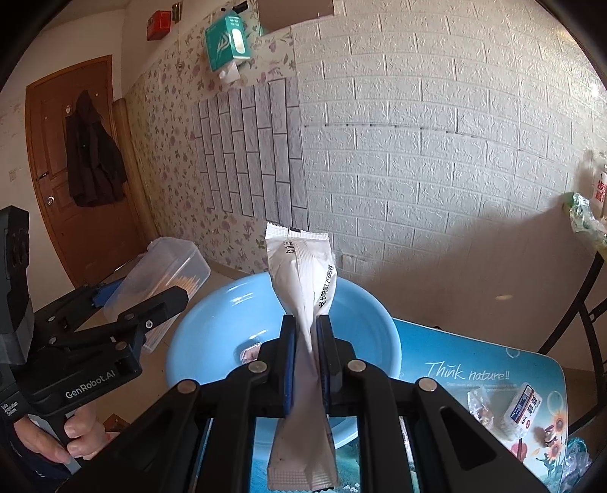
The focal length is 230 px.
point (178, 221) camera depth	148.9 centimeters
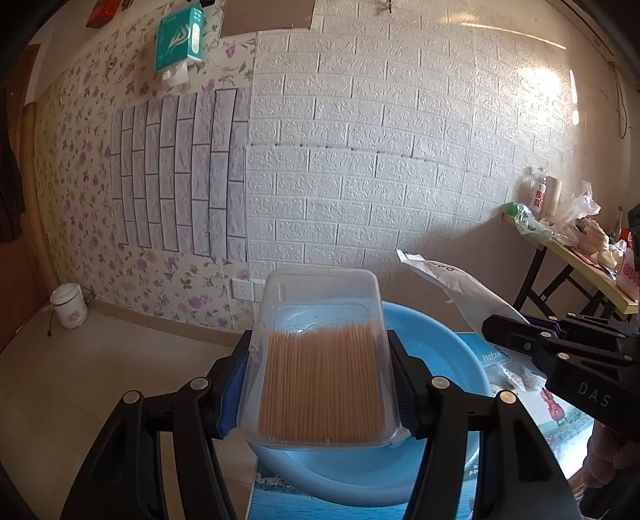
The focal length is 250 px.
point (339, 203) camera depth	72.4 centimeters
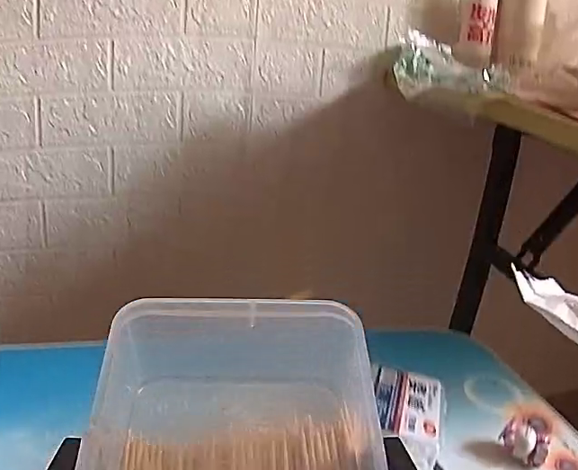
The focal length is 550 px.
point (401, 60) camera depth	66.6 centimeters
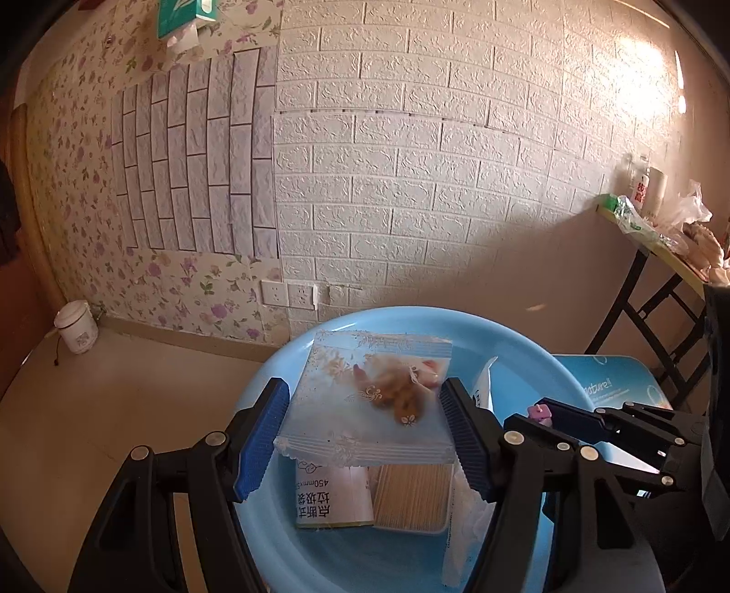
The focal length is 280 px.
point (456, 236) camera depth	67.4 centimeters
